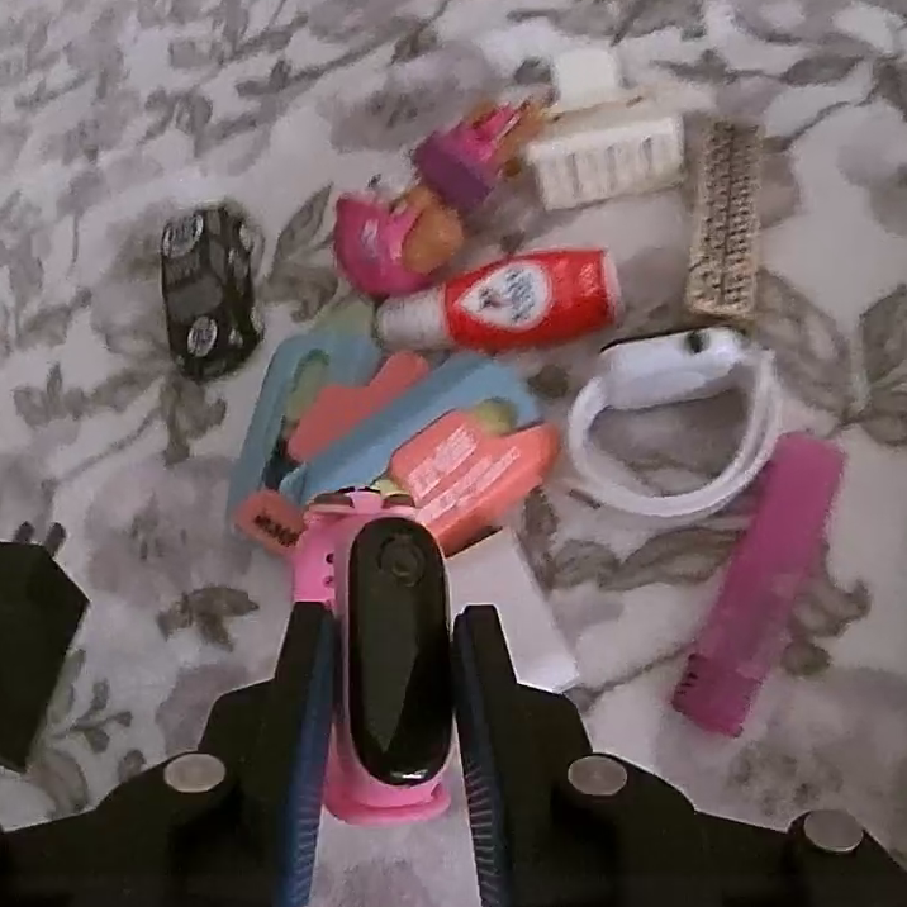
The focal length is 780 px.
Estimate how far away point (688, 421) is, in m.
0.210
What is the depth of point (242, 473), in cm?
23.7
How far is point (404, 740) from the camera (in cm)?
11.0
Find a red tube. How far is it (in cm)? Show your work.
Location: (521, 302)
Edges: (375, 324), (618, 286)
Apparent size = √((618 - 375)² + (324 - 286)²) = 246 px
True size ≈ 7.6 cm
Depth = focal length × true size / apparent size = 780 × 7.6 / 246 = 24.1 cm
